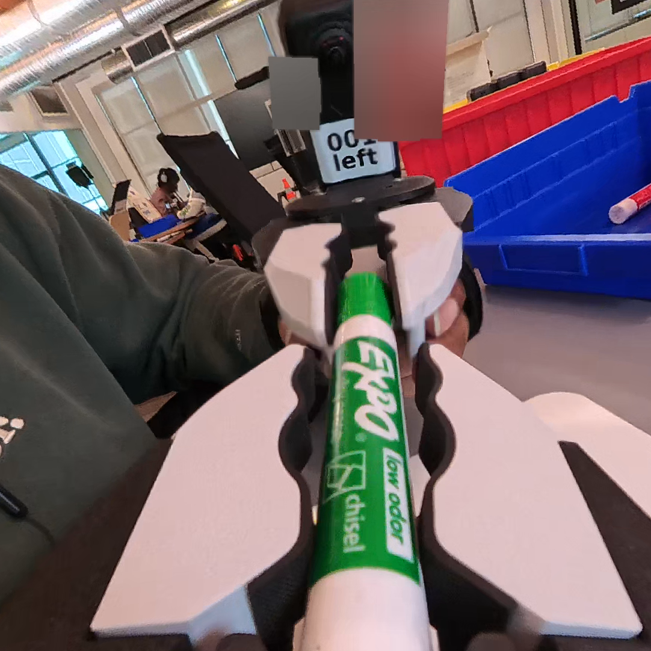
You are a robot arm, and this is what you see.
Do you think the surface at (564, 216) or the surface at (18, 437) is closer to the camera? The surface at (18, 437).
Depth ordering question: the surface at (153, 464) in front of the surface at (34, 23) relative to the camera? Yep.
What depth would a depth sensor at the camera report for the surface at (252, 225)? 110.9cm.
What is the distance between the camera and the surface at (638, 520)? 7.0cm.
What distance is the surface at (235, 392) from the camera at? 10.8cm.
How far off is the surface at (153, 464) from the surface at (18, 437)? 22.4cm.
